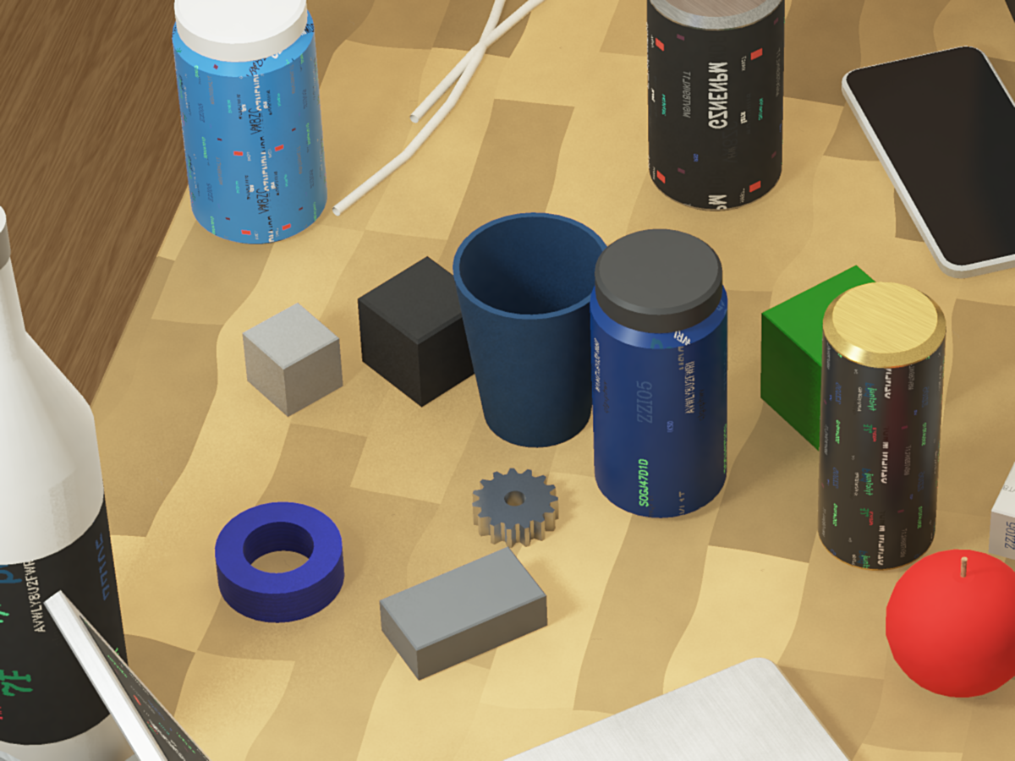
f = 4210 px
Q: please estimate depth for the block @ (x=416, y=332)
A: ~1.95m
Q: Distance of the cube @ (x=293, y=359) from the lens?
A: ~1.95m
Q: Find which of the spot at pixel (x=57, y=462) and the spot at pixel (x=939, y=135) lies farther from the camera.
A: the spot at pixel (x=939, y=135)
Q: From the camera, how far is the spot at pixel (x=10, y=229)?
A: ~3.10m
